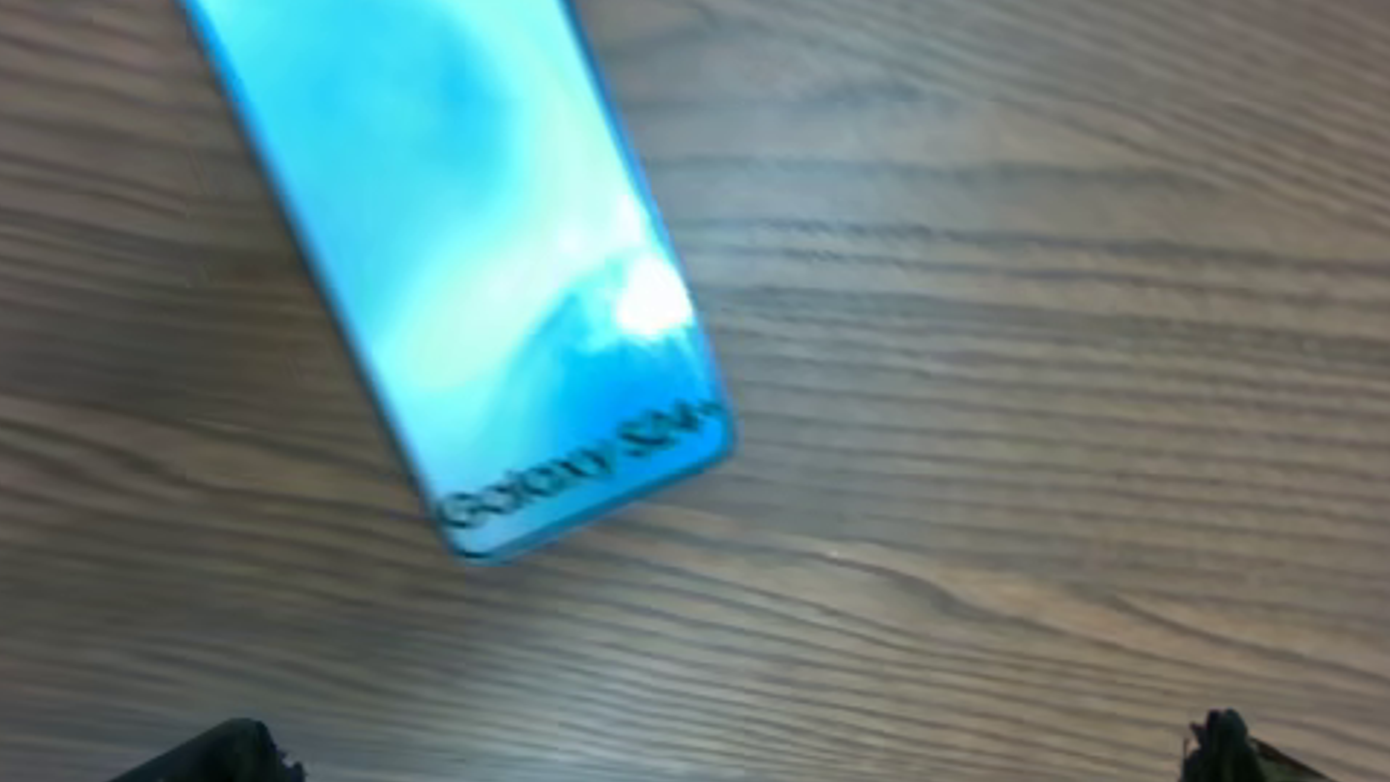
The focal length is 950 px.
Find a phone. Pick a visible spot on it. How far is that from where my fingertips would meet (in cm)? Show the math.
Where the fingertips would meet: at (737, 774), depth ≈ 9.5 cm
Phone: at (385, 21), depth ≈ 19.8 cm
Forward = object depth - fingertip depth = 19.8 - 9.5 = 10.3 cm
Right of the fingertips ≈ -7.6 cm
Down from the fingertips ≈ -12.2 cm
Distance = √(forward² + right² + down²) = √(10.3² + (-7.6)² + (-12.2)²) = 17.7 cm
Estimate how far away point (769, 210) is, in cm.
23.5
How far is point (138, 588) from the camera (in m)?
0.219
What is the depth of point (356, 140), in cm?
20.2
